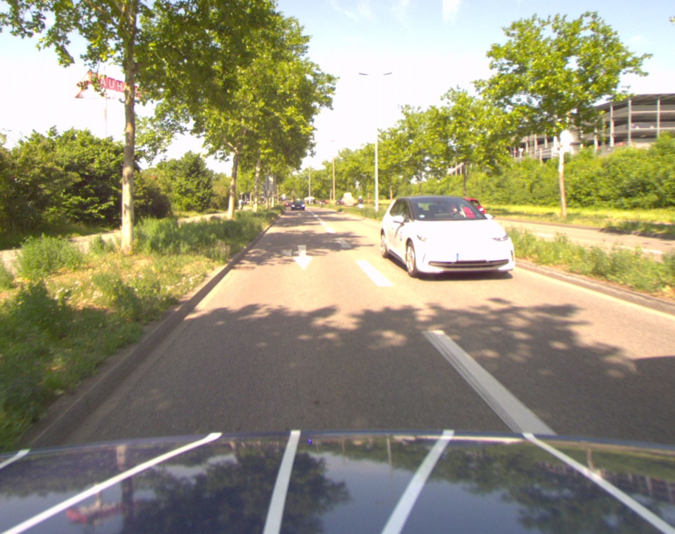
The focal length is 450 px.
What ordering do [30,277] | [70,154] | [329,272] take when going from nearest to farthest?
[30,277] < [329,272] < [70,154]

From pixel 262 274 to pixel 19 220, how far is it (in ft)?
36.9

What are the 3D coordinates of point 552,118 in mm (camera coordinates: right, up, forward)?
(11892, 8340, 25703)

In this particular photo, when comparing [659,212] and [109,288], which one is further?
[659,212]

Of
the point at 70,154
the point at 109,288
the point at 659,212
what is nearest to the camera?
the point at 109,288

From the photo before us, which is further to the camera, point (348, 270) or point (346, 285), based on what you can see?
point (348, 270)

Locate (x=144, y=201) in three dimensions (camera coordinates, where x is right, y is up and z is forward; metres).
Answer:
(-12.95, 4.31, 28.76)

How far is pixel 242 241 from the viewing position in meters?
14.6

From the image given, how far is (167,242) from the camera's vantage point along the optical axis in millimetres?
11790

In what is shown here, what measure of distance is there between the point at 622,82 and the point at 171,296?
25386 mm

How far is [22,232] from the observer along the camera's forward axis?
17333mm

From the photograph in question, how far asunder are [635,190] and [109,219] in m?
36.5

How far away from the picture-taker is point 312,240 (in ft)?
54.5

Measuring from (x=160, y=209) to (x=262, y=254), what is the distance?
73.6 ft

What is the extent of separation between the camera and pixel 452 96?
38909mm

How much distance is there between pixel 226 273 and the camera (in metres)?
9.62

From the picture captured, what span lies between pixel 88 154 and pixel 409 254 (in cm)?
1885

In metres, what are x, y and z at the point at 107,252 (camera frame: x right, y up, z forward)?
(-6.13, 0.38, 11.47)

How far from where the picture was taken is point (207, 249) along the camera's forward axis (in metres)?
9.79

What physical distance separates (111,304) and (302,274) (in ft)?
14.3

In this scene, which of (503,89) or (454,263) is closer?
(454,263)

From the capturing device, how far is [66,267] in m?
8.56

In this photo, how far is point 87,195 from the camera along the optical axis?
817 inches
